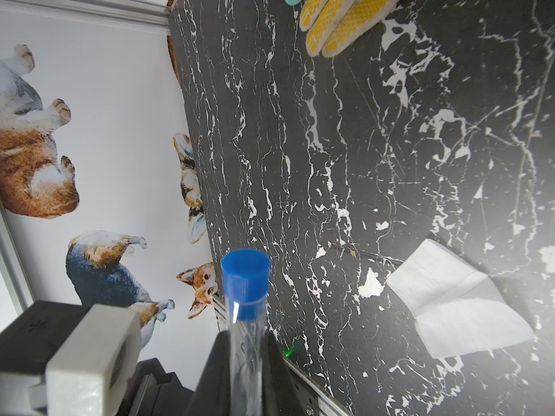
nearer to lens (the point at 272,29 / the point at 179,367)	the point at 272,29
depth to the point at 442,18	7.7 inches
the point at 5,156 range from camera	15.1 inches
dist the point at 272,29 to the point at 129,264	22.0 inches
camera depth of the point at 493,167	7.7 inches
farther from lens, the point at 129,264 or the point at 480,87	the point at 129,264
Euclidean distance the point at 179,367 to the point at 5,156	25.3 inches
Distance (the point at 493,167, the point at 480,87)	2.2 inches
